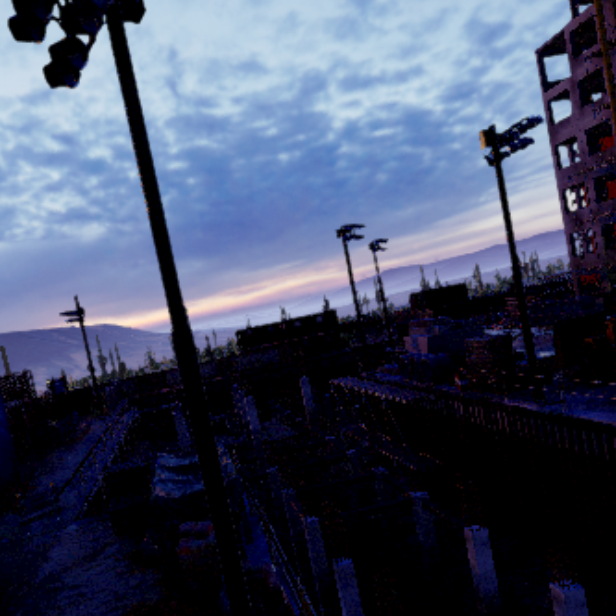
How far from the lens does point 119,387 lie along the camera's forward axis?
63.6 m

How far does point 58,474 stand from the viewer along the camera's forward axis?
28.9 m

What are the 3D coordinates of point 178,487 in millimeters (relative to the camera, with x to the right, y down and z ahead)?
(-3781, 5176, 15975)

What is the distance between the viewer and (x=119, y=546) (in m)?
15.5

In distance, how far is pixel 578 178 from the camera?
56891mm

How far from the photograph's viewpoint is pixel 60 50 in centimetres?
894

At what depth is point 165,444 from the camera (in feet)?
213

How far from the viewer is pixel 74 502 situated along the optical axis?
73.6 ft

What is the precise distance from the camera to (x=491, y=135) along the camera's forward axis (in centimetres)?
2575

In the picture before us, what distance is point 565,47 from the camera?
60.2 meters
